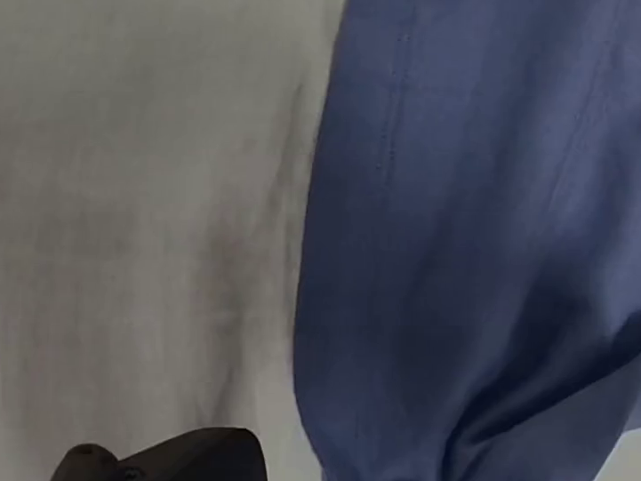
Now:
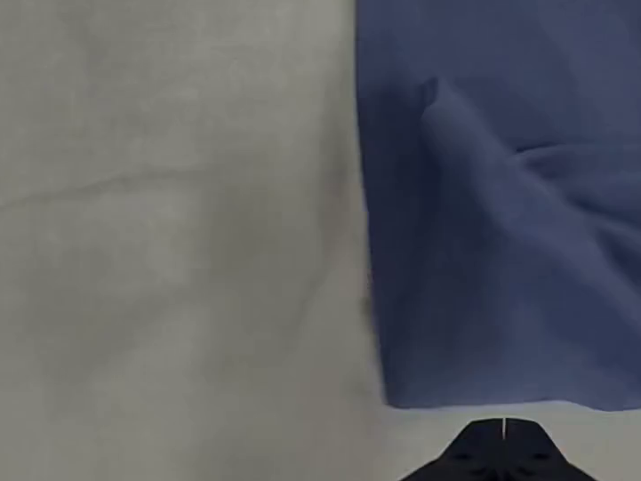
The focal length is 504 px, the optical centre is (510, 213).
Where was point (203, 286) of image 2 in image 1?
out of view
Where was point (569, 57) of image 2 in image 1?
out of view
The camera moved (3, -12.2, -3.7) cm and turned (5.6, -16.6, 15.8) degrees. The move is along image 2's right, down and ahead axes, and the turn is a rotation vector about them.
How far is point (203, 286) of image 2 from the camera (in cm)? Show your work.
Match in image 1: out of view, so can't triangulate
Estimated depth ≈ 19.2 cm
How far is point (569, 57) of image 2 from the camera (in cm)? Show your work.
Match in image 1: out of view, so can't triangulate
Estimated depth ≈ 26.2 cm
